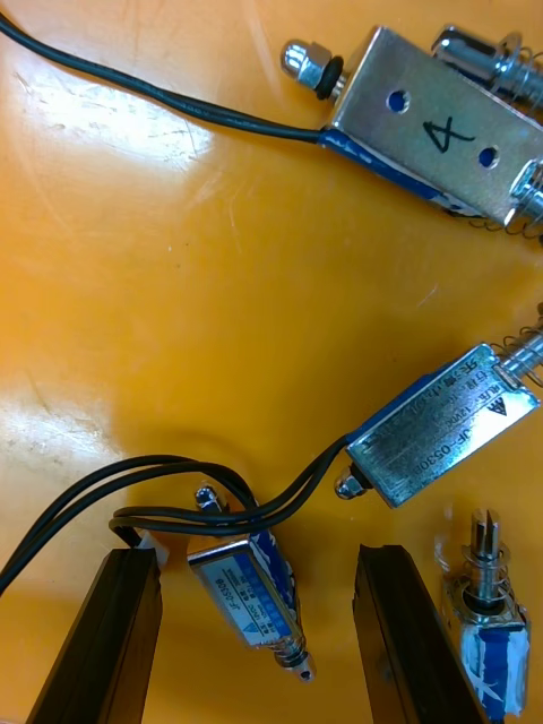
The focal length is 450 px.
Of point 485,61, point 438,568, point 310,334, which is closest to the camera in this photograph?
point 485,61

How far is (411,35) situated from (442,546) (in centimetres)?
10.3

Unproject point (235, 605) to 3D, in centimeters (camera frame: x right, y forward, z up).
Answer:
(-0.5, 9.1, -5.3)

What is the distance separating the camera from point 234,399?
3.56 inches

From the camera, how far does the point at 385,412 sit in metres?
0.083

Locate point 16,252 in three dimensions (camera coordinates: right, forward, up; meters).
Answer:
(-0.045, 0.080, 0.018)

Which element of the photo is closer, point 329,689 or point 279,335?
point 279,335

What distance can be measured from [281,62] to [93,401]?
0.069 m

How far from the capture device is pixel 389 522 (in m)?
0.101

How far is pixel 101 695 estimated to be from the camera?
0.069 metres

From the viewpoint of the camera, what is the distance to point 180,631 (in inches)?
4.47

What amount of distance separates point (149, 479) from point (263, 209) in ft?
0.201

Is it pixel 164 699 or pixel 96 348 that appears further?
pixel 164 699

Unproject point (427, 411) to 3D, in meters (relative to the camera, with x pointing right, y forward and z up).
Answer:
(0.030, 0.081, -0.011)

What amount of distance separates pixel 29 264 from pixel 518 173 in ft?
0.268

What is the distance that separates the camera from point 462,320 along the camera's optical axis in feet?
0.278

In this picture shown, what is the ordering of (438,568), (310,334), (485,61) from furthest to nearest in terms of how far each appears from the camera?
(438,568) → (310,334) → (485,61)

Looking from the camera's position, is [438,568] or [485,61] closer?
[485,61]

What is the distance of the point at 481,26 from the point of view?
6.8cm

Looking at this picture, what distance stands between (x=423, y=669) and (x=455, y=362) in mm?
51

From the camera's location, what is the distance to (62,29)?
6.8 centimetres

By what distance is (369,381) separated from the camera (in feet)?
0.292

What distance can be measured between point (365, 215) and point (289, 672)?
11.8cm
